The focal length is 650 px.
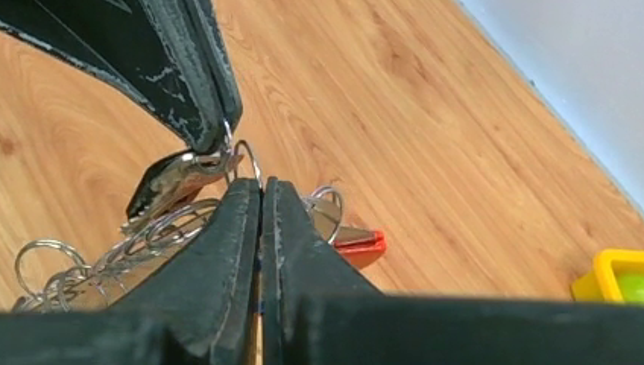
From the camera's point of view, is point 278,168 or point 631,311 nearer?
point 631,311

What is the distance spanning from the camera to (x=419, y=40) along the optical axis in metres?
0.794

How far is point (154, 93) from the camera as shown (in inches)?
6.18

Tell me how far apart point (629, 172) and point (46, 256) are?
672 millimetres

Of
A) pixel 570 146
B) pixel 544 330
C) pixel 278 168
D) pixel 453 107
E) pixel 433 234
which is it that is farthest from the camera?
pixel 570 146

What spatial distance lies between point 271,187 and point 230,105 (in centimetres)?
3.0

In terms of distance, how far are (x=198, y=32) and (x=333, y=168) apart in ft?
1.658

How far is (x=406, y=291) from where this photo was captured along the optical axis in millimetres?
624

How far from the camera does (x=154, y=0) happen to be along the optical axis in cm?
14.0

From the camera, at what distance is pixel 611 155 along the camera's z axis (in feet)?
2.725

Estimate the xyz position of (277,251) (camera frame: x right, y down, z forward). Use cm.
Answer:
(-0.7, 1.0, 9.9)

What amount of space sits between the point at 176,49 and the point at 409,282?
0.513 meters

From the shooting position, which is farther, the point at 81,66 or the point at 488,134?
the point at 488,134

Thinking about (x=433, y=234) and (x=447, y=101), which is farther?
(x=447, y=101)

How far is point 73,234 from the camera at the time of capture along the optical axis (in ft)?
1.682

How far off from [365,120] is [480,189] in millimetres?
145

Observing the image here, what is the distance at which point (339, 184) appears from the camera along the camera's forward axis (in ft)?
2.125

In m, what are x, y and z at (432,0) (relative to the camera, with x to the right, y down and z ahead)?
(0.141, -0.236, 0.840)

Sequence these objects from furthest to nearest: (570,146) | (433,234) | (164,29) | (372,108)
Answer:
(570,146) > (372,108) > (433,234) > (164,29)

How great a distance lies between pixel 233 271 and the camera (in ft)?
0.302

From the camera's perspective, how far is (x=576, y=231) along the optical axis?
755 mm

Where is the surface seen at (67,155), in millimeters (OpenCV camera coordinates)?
(-218, -22, 539)

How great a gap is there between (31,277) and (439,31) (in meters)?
0.561
